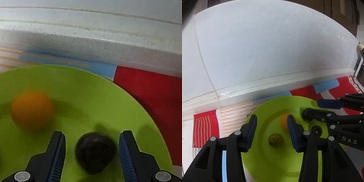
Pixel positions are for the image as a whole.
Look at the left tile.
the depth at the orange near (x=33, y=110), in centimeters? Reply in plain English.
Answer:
The estimated depth of the orange near (x=33, y=110) from the camera is 15.9 cm.
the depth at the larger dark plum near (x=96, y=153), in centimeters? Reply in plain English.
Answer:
The estimated depth of the larger dark plum near (x=96, y=153) from the camera is 13.2 cm.
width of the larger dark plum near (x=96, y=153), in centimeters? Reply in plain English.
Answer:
The real-world width of the larger dark plum near (x=96, y=153) is close to 2.9 cm.
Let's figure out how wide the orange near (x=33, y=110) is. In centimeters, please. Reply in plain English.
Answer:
The orange near (x=33, y=110) is roughly 3.7 cm across.
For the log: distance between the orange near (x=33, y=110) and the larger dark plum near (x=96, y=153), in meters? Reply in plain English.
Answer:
The segment joining the orange near (x=33, y=110) and the larger dark plum near (x=96, y=153) has a length of 0.061 m.
